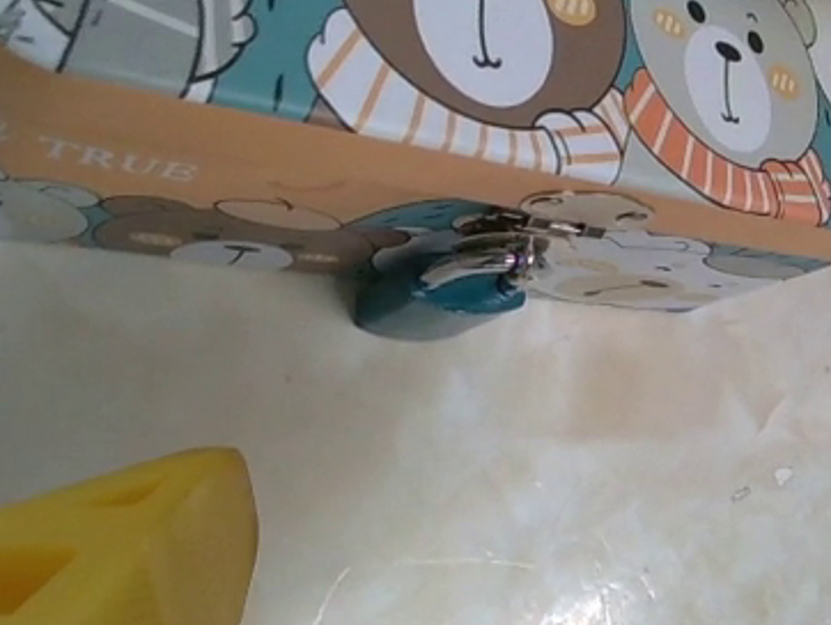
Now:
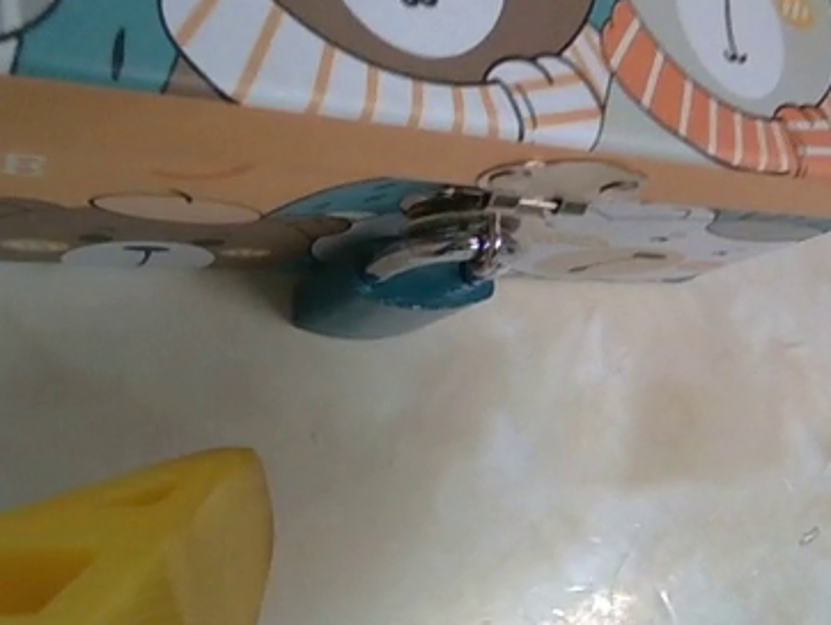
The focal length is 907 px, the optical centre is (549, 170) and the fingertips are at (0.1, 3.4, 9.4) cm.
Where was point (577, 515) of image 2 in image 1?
[523, 462]
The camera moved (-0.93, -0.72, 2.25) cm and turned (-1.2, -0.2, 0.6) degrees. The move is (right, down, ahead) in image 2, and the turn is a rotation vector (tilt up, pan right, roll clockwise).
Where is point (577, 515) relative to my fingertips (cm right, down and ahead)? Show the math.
In image 1: (523, 462)
Lens distortion: small
Without the rotation = (523, 462) rotated by (1.2, 0.2, -0.6) degrees = (529, 441)
Parallax in y = 441 − 515 = -74 px
Pixels from centre = 441 − 170 = 271 px
Depth = (focal length × move down − pixels from centre × move ahead) / parallax = (907 × (-0.72) − 271 × 2.25) / (-74) = (-653.04 − 609.75) / (-74) = -1262.79 / (-74) = 17.1 cm
Right of the camera = (x − centre x) × depth / focal length = (577 − 549) × 17.1 / 907 = 0.5 cm
Down from the camera = (y − centre y) × depth / focal length = (515 − 170) × 17.1 / 907 = 6.5 cm
Offset = (right, down, depth) − fingertips = (0.5, 6.5, 17.1) − (0.1, 3.4, 9.4) = (0.4, 3.1, 7.7) cm
If I closed now, would that point be between the fingertips? no
